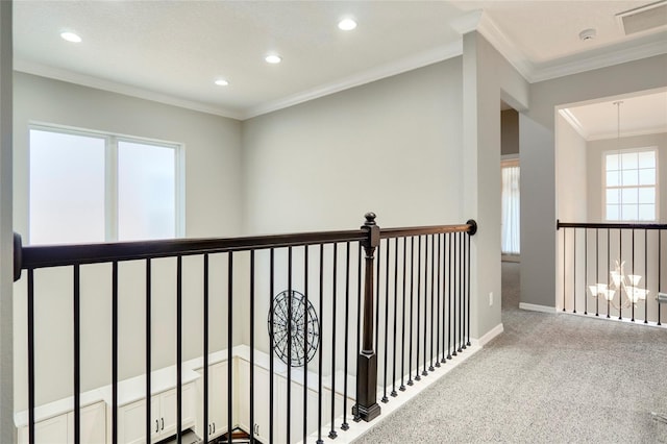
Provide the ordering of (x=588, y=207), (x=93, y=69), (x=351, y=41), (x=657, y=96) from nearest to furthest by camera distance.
(x=351, y=41) → (x=93, y=69) → (x=657, y=96) → (x=588, y=207)

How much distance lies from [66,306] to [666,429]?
5015mm

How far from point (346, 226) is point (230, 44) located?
2.24m

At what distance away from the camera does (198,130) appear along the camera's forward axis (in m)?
5.23

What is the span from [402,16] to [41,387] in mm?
5017

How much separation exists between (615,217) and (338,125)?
5694mm

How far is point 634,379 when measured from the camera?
2.31 m

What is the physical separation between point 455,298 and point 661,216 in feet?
19.1

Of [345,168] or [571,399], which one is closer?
[571,399]

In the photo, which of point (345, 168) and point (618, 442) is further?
point (345, 168)

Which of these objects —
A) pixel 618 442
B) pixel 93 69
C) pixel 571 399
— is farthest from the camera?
pixel 93 69

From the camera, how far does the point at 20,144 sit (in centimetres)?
370

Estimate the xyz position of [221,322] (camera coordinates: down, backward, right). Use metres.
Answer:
(1.49, -5.50, -1.66)

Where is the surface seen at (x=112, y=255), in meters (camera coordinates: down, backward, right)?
(0.10, -1.05, -0.62)

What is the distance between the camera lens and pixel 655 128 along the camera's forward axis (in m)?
6.28

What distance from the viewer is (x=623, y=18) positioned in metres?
2.84

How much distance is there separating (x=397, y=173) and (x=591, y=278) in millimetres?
4865

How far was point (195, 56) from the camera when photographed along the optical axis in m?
3.61

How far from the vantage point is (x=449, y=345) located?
273 cm

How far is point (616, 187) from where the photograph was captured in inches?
266

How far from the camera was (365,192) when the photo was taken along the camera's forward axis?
13.7 feet

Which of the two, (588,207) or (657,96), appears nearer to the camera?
(657,96)

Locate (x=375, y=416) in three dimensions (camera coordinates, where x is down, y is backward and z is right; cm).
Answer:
(99, -189, 21)
